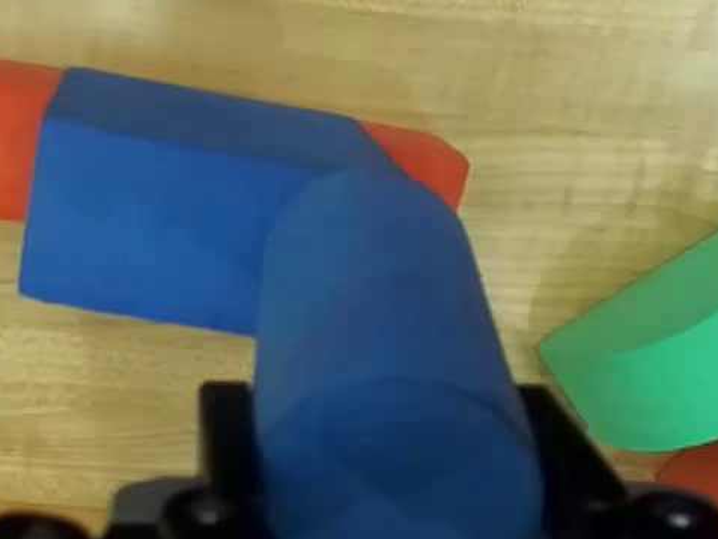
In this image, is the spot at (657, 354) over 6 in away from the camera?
Yes
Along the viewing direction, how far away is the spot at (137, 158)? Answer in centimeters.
20.8 cm
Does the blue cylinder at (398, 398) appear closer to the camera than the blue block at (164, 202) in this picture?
Yes
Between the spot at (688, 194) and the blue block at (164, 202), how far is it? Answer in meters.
0.192 m
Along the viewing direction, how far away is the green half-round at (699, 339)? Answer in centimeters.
31.8 cm
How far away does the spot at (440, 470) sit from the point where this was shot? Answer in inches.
5.6 in
